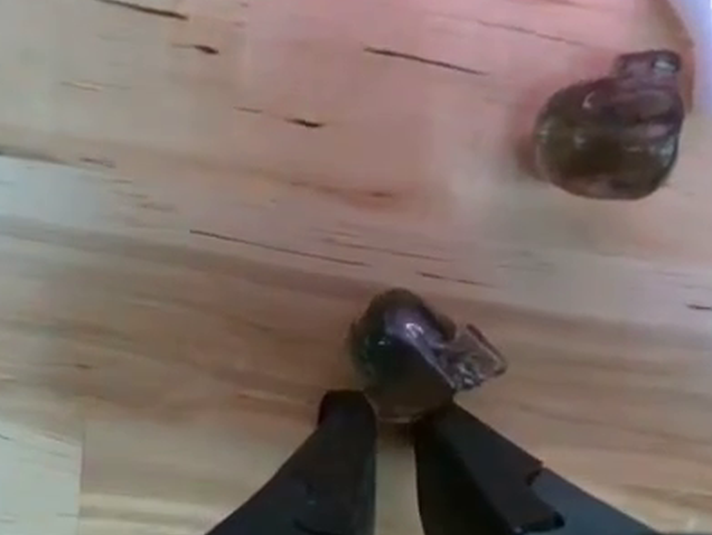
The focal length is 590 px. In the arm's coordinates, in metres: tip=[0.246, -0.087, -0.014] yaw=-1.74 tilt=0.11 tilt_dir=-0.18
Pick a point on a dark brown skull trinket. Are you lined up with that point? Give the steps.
Dark brown skull trinket: at (416, 353)
Going straight down, the gripper lands at: (401, 415)
Gap right in the image ~ 0.001 m
Gap up in the image ~ 0.013 m
Image right, in the arm's axes = (cos(yaw), sin(yaw)) = (cos(-1.74), sin(-1.74)) = (-0.168, -0.986)
Image up, in the arm's axes = (-sin(yaw), cos(yaw)) = (0.986, -0.168)
Move = gap right * image right + gap up * image up = 0.001 * (-0.168, -0.986) + 0.013 * (0.986, -0.168) = (0.013, -0.003) m
Goal = tip + move = (0.246, -0.087) + (0.013, -0.003) = (0.259, -0.090) m
Length of the move = sqrt(0.013**2 + (-0.003)**2) = 0.013 m
Lined up (within 0.02 m)? 0.013 < 0.02, so yes
